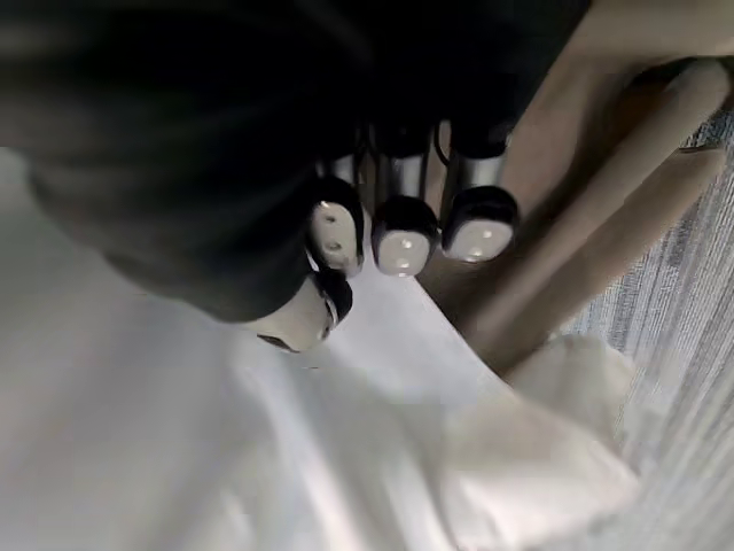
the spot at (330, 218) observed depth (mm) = 88
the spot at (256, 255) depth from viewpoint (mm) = 71
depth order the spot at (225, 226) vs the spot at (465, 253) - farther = spot at (465, 253)
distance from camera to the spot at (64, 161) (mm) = 47
